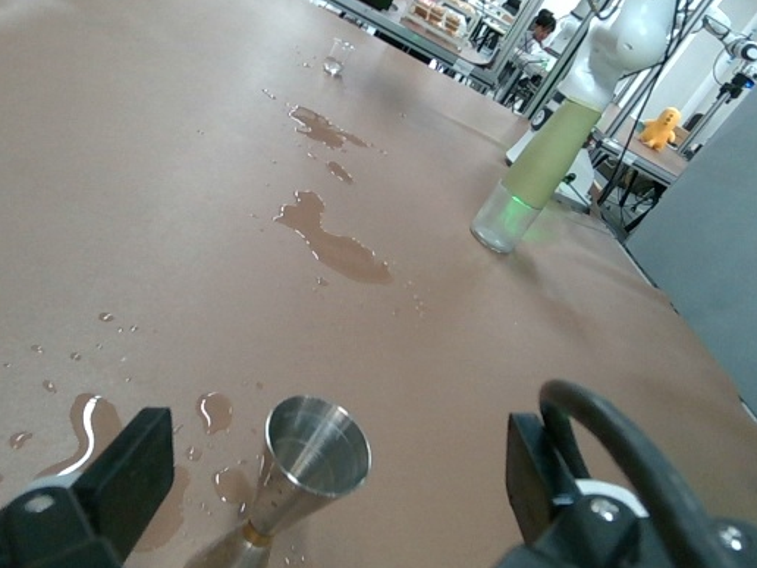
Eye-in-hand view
Relative to my fingers, the jigger is on my left.
Along where the gripper points, the separation between its tips and the jigger is 8 centimetres.
